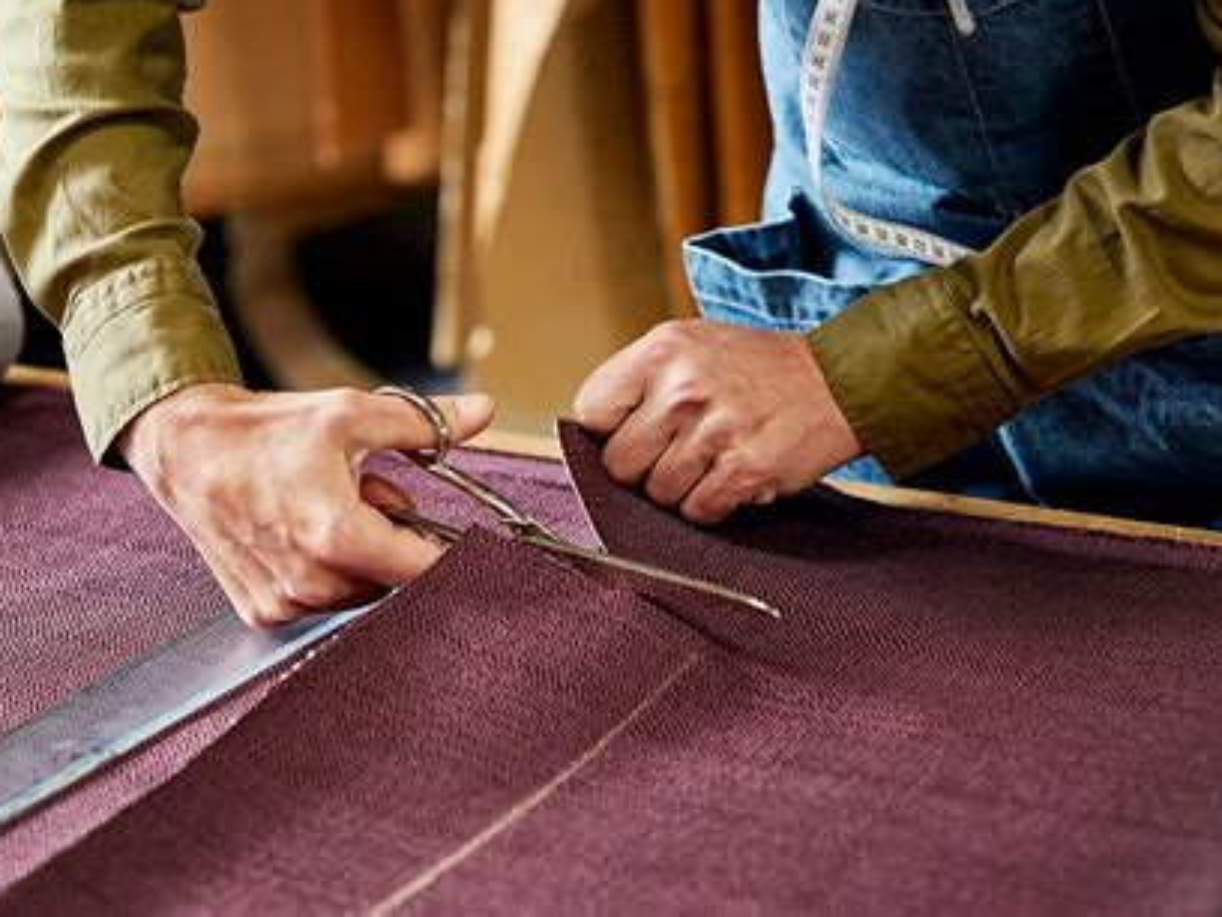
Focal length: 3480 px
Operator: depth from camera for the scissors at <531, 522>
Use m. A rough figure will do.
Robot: 1.6
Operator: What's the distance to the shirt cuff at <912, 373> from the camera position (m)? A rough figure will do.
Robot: 1.6
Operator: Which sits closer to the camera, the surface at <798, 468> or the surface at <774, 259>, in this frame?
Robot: surface at <798, 468>
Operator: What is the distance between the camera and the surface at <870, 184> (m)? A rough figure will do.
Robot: 1.8
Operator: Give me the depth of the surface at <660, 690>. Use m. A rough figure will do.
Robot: 1.4
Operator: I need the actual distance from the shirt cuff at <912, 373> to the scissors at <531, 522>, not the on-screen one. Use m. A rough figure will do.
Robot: 0.2
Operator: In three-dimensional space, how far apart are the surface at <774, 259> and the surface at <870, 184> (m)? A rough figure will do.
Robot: 0.1
